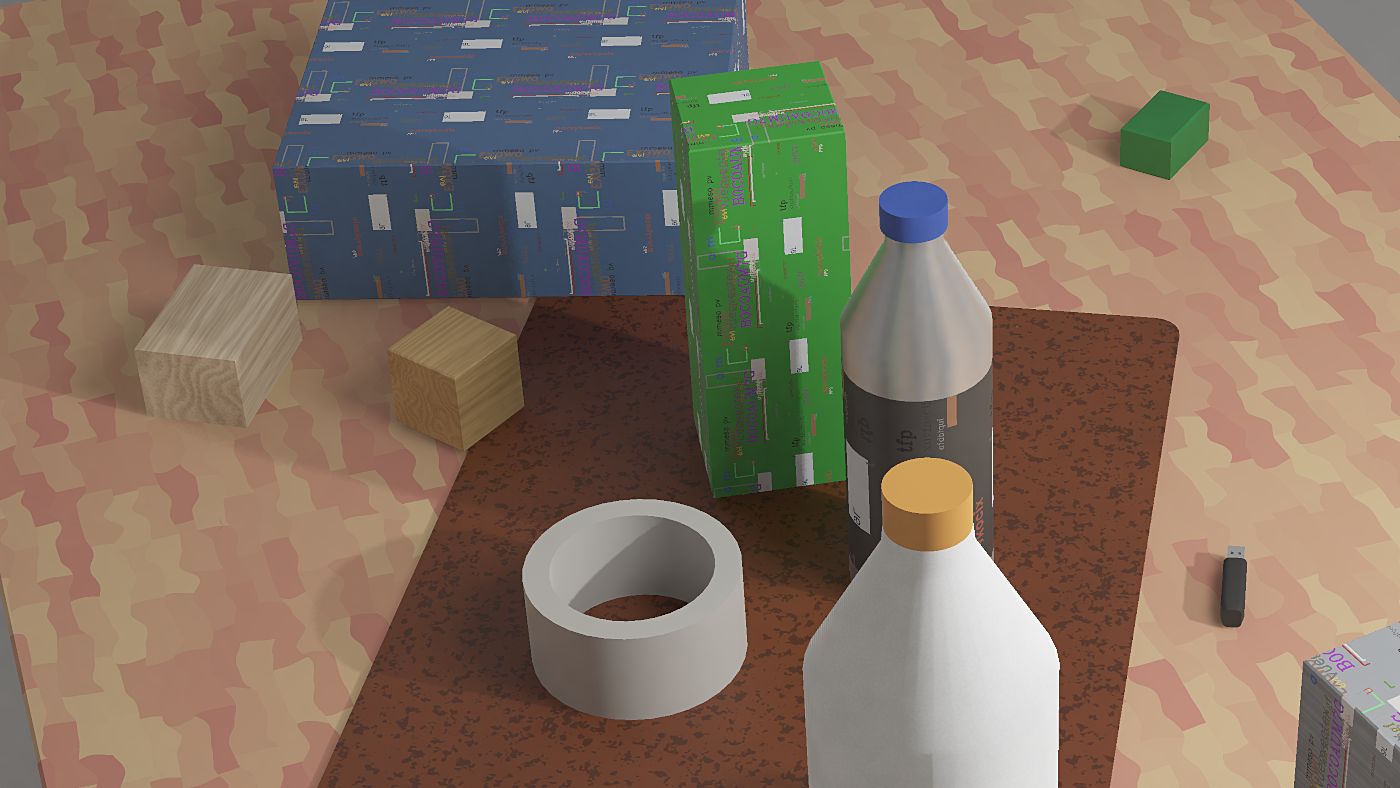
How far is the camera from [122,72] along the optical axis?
1.90 m

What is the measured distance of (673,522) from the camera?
1.43 meters

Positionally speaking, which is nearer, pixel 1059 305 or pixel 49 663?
pixel 49 663

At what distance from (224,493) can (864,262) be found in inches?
14.80

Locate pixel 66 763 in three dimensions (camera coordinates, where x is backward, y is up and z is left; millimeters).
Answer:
(-1393, -167, 287)

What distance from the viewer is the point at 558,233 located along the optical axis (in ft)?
5.40

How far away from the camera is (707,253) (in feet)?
4.70

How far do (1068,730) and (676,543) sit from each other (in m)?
0.20

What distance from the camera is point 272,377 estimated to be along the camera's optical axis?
162.0cm

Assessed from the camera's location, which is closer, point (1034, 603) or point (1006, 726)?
point (1006, 726)

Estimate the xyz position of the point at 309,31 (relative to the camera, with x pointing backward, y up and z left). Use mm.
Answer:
(-1931, 227, 245)

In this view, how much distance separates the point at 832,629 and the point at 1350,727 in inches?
8.83

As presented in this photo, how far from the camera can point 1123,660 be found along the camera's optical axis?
140.3 cm

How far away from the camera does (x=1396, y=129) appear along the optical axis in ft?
5.78

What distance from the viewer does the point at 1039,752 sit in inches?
41.18

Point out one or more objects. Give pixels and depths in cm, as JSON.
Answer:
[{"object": "plug", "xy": [1233, 587], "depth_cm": 142.3}, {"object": "box", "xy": [493, 146], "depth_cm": 163.5}]

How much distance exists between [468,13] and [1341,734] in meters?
0.79

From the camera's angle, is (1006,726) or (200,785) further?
(200,785)
